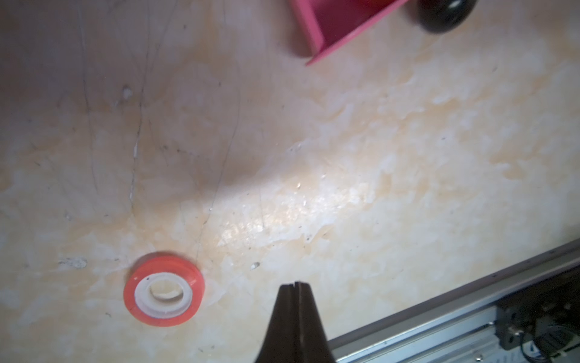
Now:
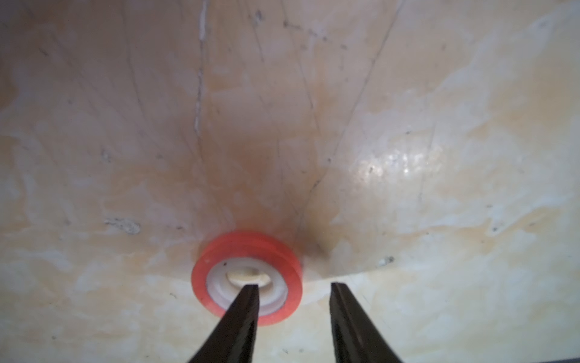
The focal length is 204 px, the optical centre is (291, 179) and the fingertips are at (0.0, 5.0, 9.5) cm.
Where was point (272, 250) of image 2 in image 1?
[181, 266]
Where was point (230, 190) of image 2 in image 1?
[151, 231]
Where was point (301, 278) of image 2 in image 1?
[202, 284]
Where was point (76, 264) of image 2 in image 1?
[25, 299]
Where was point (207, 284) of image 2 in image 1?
[135, 296]
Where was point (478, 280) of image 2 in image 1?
[311, 270]
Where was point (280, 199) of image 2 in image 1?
[184, 234]
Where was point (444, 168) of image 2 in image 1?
[270, 209]
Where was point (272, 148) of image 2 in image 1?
[176, 205]
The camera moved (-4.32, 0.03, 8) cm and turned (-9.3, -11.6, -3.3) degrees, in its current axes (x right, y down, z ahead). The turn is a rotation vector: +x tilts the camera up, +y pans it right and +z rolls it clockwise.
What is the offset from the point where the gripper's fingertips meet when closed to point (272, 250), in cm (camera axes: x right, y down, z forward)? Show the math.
In image 1: (181, 266)
Lens distortion: small
With the camera's turn undone = (181, 266) rotated by (9.3, 11.6, 3.3) degrees = (230, 219)
Disparity in x = 230 − 272 = -42 px
Pixels from centre = 230 − 291 = -61 px
Depth = (focal length × move right − pixels from centre × move ahead) / disparity = (204 × (-4.32) − (-61) × 8) / (-42) = (-881.28 − (-488)) / (-42) = -393.28 / (-42) = 9.4 cm
Right of the camera ≈ -0.9 cm
Down from the camera ≈ 3.1 cm
From the fingertips = (right, down, depth) − fingertips = (-0.9, 3.1, 9.4) − (0.0, 5.0, 9.5) = (-0.9, -1.9, -0.1) cm
Would the fingertips close on that exact spot? no
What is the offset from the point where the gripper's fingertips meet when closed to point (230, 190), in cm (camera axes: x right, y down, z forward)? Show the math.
In image 1: (151, 231)
Lens distortion: small
With the camera's turn undone = (151, 231) rotated by (9.3, 11.6, 3.3) degrees = (206, 187)
Disparity in x = 206 − 230 = -24 px
Pixels from centre = 206 − 291 = -85 px
Depth = (focal length × move right − pixels from centre × move ahead) / disparity = (204 × (-4.32) − (-85) × 8) / (-24) = (-881.28 − (-680)) / (-24) = -201.28 / (-24) = 8.4 cm
Right of the camera = (x − centre x) × depth / focal length = (230 − 291) × 8.4 / 204 = -2.5 cm
Down from the camera = (y − centre y) × depth / focal length = (190 − 179) × 8.4 / 204 = 0.5 cm
From the fingertips = (right, down, depth) − fingertips = (-2.5, 0.5, 8.4) − (0.0, 5.0, 9.5) = (-2.5, -4.5, -1.1) cm
Would the fingertips close on that exact spot? no
